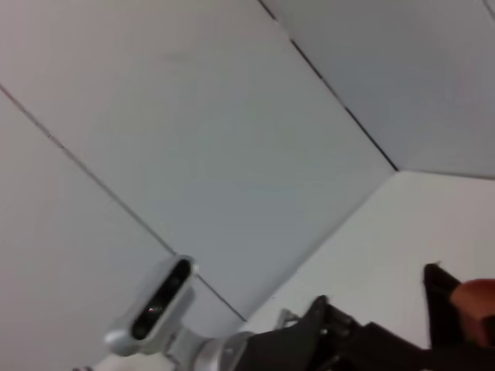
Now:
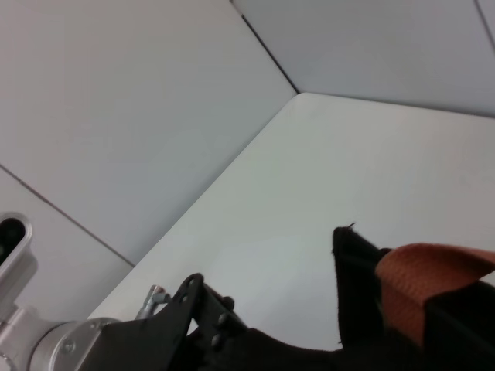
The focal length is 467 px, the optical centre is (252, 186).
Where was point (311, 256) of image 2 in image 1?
[415, 315]
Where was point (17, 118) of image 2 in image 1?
[172, 192]
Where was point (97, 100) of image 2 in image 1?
[232, 179]
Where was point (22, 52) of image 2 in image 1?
[180, 142]
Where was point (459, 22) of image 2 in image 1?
out of view
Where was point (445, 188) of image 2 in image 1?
out of view
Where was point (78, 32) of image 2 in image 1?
[221, 126]
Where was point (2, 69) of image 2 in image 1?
[165, 155]
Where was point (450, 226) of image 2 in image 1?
out of view
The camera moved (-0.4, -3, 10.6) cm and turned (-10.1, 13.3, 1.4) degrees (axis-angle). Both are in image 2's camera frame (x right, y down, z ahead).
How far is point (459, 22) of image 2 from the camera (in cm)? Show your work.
Same point in image 1: out of view, so can't triangulate
Estimated depth: about 43.4 cm
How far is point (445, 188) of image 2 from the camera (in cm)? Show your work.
Same point in image 1: out of view, so can't triangulate
Estimated depth: about 46.4 cm
